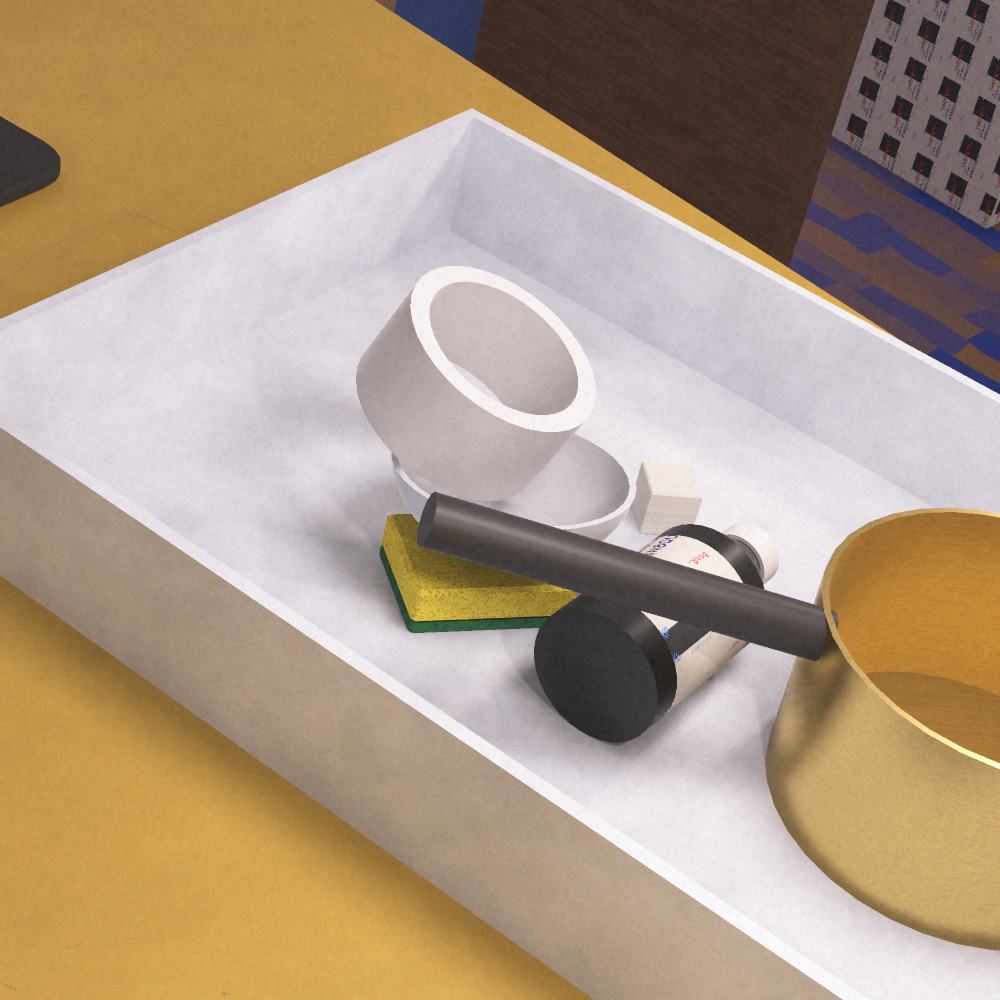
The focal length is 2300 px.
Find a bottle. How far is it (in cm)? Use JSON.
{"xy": [641, 651], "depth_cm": 94.0}
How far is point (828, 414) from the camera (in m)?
1.183
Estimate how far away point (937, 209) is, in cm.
350.9
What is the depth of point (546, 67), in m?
2.676
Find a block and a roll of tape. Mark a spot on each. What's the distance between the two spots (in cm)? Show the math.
Block: pixel (665, 497), depth ≈ 108.6 cm
Roll of tape: pixel (454, 412), depth ≈ 96.8 cm
Difference in the image plane ≈ 10.3 cm
Depth difference = 108.6 - 96.8 = 11.8 cm
Total distance = sqrt(difference in the image plane^2 + depth difference^2) = sqrt(10.3^2 + 11.8^2) = 15.7 cm
